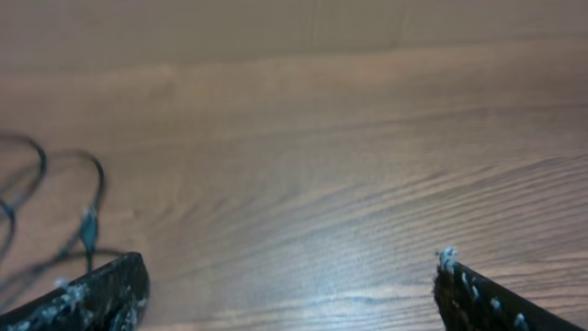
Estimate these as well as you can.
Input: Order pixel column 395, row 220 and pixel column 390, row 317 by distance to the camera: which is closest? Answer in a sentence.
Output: Pixel column 390, row 317 is nearer.
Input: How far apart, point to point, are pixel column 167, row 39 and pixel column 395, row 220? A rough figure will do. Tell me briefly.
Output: Close to 403 millimetres.
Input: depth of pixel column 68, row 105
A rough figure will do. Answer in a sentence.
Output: The depth is 415 millimetres.
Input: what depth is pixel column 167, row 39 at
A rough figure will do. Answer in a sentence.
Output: It's roughly 437 millimetres from the lens.
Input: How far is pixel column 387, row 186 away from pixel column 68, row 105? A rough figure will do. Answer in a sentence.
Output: My estimate is 447 millimetres.
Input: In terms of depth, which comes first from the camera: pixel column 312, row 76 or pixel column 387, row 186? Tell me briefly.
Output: Pixel column 387, row 186, I think.
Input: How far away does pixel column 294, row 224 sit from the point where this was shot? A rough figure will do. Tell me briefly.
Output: 330 millimetres.
